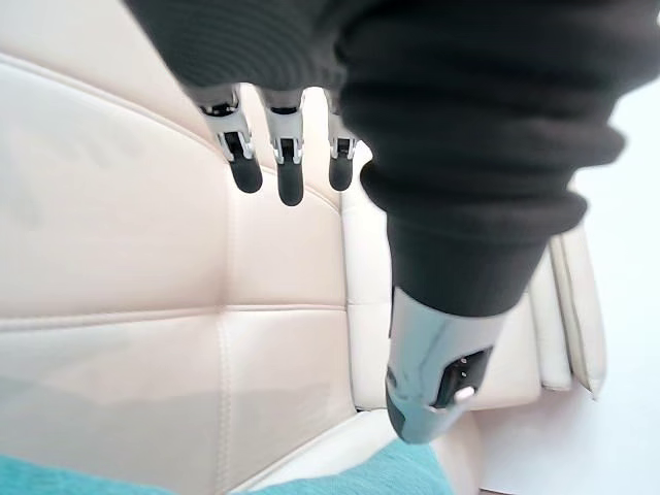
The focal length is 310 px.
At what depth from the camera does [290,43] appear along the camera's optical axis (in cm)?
6.2

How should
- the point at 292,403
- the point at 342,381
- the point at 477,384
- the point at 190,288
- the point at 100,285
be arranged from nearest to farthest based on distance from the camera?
the point at 477,384 < the point at 100,285 < the point at 190,288 < the point at 292,403 < the point at 342,381

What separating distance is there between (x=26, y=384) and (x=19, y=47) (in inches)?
8.88

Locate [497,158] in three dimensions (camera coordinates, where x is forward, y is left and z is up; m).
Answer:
(0.056, -0.028, 0.018)

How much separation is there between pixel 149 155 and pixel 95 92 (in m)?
0.057

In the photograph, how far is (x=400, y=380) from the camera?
0.305 ft

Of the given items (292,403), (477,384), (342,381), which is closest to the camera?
(477,384)

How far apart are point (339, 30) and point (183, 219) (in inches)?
11.46

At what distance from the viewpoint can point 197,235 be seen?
319mm

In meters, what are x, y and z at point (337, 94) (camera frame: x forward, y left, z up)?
(0.068, 0.000, 0.035)

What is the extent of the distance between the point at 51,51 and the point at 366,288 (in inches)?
20.44

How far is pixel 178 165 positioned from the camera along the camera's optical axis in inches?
12.17

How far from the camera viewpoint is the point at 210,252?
0.332 meters

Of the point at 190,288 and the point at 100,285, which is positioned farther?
the point at 190,288

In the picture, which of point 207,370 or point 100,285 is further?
point 207,370

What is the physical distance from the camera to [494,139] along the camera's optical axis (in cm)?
5.4

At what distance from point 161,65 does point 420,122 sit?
1.155 ft

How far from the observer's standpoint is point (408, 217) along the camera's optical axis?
0.068 metres

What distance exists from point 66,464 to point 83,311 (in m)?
0.098

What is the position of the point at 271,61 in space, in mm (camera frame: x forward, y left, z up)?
(67, 14, 42)

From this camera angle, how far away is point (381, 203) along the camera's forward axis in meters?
0.070

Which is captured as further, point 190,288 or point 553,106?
point 190,288

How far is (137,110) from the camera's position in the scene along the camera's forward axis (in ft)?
0.919
